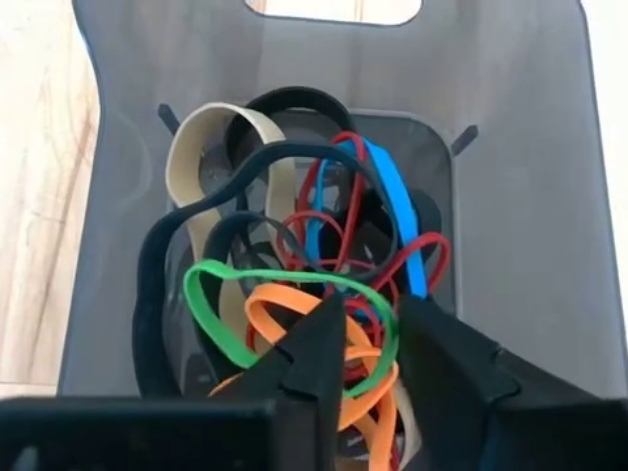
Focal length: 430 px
- From the spot at pixel [317, 340], how far is the spot at pixel [275, 259]? [mm]
- 79 millimetres.
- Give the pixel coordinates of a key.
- No key in this image.
- Where in the image can you see the bin?
- [118, 196]
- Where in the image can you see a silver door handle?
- Silver door handle not visible.
